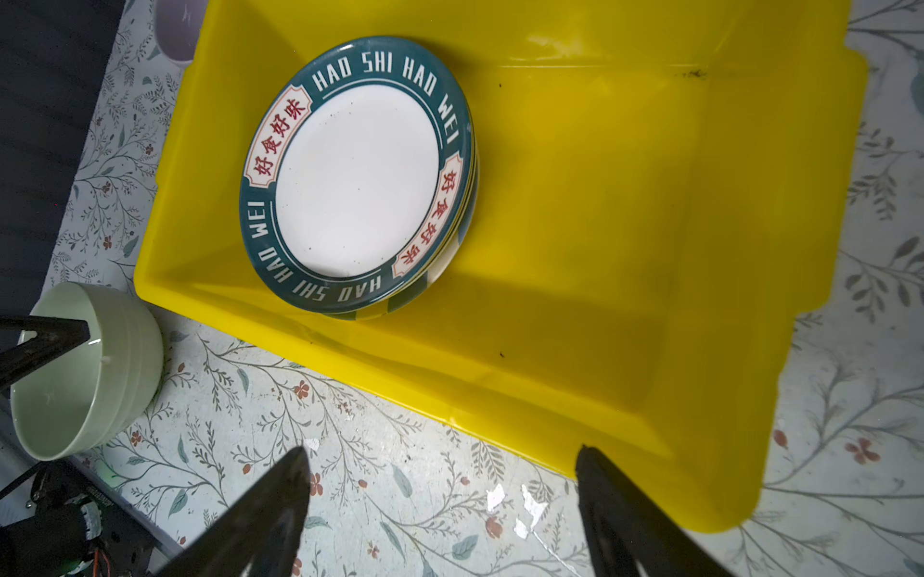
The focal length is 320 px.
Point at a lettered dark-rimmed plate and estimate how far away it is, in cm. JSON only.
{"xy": [361, 155], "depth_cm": 25.7}
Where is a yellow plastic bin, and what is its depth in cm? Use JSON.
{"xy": [601, 325], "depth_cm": 21.0}
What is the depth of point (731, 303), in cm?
13.0
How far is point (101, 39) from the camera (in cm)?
49.9
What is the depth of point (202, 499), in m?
0.31
